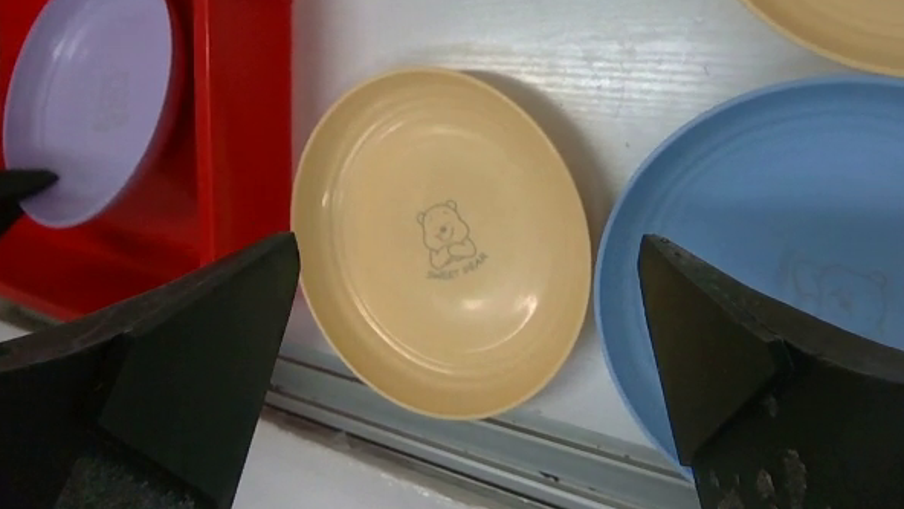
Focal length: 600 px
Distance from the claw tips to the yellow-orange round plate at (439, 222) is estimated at 21.2 cm.
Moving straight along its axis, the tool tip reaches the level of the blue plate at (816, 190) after 8.1 cm.
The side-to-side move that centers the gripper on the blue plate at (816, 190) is 14.8 cm to the right.
